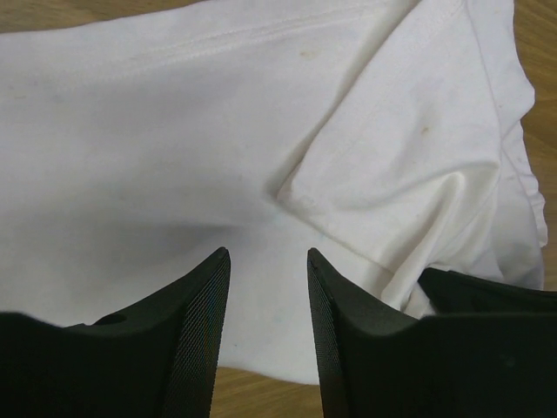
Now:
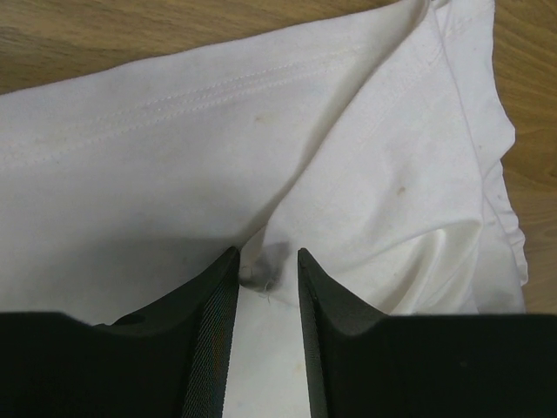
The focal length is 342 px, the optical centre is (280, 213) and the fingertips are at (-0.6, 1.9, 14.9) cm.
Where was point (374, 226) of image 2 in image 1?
[400, 162]
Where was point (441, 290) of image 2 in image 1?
[461, 235]
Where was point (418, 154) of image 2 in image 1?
[440, 98]
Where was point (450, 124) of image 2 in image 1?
[470, 72]
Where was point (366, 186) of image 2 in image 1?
[394, 124]
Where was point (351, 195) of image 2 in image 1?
[380, 130]
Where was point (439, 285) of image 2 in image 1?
[460, 228]
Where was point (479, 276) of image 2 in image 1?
[498, 229]
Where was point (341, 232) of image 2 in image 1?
[371, 166]
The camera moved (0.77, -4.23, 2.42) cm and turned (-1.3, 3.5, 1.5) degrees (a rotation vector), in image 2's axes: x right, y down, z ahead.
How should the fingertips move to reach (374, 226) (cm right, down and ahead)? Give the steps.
Match in image 1: (400, 162)
Lens distortion: small
Corrected for the turn = (400, 162) rotated by (1.3, -3.5, -1.5) degrees = (376, 152)
Disparity in y = 152 - 226 = -74 px
Pixels from centre = 152 - 213 = -61 px
Depth = (focal length · move down - pixels from centre · move ahead) / disparity = (342 · (-4.23) - (-61) · 2.42) / (-74) = (-1446.66 - (-147.62)) / (-74) = -1299.04 / (-74) = 17.6 cm
Right of the camera = (x - centre x) · depth / focal length = (374 - 280) · 17.6 / 342 = 4.8 cm
Down from the camera = (y - centre y) · depth / focal length = (226 - 213) · 17.6 / 342 = 0.7 cm
Offset = (right, down, depth) - fingertips = (4.8, 0.7, 17.6) - (-0.6, 1.9, 14.9) = (5.4, -1.2, 2.7) cm
Between the fingers? no
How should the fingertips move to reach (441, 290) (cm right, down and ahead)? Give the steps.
Match in image 1: (461, 235)
Lens distortion: small
Corrected for the turn = (461, 235) rotated by (1.3, -3.5, -1.5) degrees = (435, 222)
Disparity in y = 222 - 290 = -68 px
Pixels from centre = 222 - 213 = 9 px
Depth = (focal length · move down - pixels from centre · move ahead) / disparity = (342 · (-4.23) - 9 · 2.42) / (-68) = (-1446.66 - 21.78) / (-68) = -1468.44 / (-68) = 21.6 cm
Right of the camera = (x - centre x) · depth / focal length = (441 - 280) · 21.6 / 342 = 10.2 cm
Down from the camera = (y - centre y) · depth / focal length = (290 - 213) · 21.6 / 342 = 4.9 cm
Offset = (right, down, depth) - fingertips = (10.2, 4.9, 21.6) - (-0.6, 1.9, 14.9) = (10.8, 3.0, 6.7) cm
Between the fingers? no
